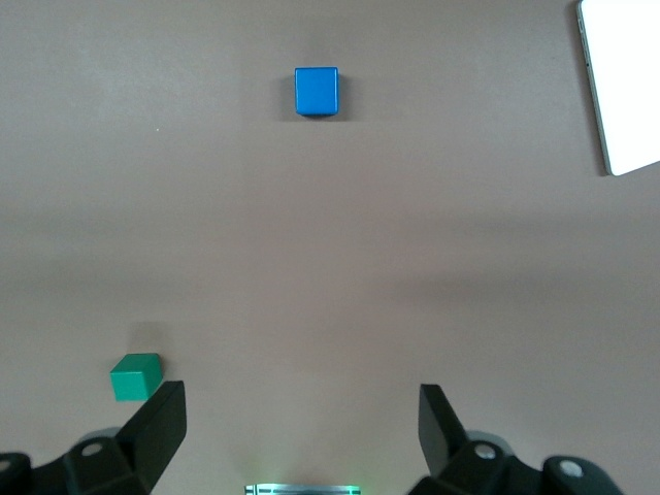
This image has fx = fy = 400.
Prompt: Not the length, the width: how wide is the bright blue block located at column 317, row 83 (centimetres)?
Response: 4.9 centimetres

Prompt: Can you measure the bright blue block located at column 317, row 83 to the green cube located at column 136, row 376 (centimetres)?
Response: 46.6 centimetres

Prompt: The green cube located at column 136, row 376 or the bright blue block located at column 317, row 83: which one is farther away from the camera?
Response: the green cube

